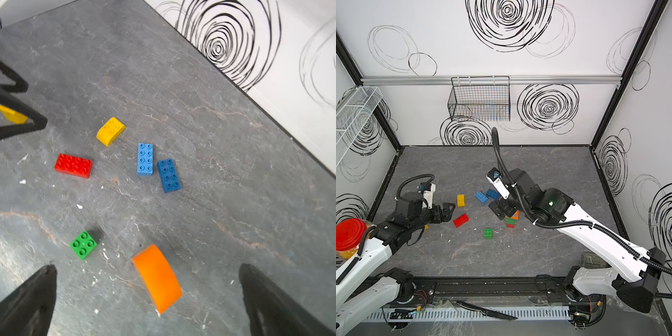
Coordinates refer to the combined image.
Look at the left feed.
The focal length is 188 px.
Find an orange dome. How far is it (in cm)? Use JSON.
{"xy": [157, 278], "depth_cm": 20.8}
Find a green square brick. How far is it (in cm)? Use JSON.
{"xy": [84, 244], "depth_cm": 30.5}
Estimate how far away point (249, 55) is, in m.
0.52
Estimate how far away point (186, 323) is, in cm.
32.5
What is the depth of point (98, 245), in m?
0.34
